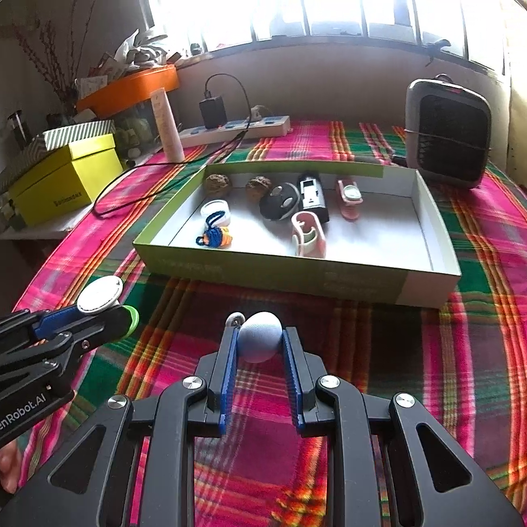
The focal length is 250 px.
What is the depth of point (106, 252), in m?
0.255
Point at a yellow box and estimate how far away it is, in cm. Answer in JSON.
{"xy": [65, 183], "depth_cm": 34.7}
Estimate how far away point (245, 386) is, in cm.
13.4
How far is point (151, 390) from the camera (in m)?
0.138
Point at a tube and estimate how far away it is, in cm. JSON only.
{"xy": [169, 126], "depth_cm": 35.5}
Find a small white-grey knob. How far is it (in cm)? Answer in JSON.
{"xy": [260, 337], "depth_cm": 11.0}
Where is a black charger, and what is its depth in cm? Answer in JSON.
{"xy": [212, 113], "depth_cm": 43.2}
